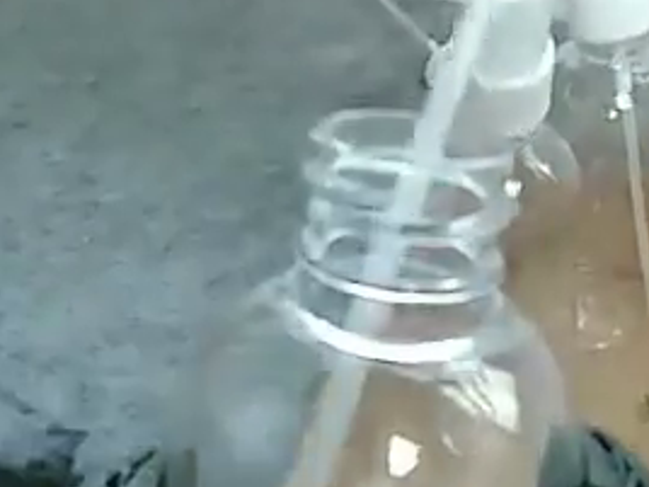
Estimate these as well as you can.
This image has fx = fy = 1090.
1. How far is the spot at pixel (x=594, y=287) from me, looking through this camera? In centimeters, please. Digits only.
34.2
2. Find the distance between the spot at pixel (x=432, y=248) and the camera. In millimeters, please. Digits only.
97
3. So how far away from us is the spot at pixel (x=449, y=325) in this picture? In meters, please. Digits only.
0.097
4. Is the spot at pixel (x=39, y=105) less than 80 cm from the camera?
Yes.
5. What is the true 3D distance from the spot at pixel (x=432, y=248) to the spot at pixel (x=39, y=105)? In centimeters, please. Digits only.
39.6
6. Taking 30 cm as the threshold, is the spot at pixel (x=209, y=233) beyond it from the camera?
Yes.
